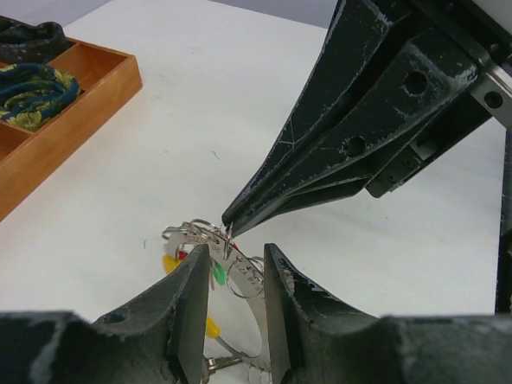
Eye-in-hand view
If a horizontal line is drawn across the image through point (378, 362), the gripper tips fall above it.
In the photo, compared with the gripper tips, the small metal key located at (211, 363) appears lower.
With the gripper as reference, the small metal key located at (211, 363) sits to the left.
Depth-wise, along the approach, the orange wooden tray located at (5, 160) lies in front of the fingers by 15.7 centimeters.
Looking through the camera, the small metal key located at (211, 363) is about 25.6 centimeters away.
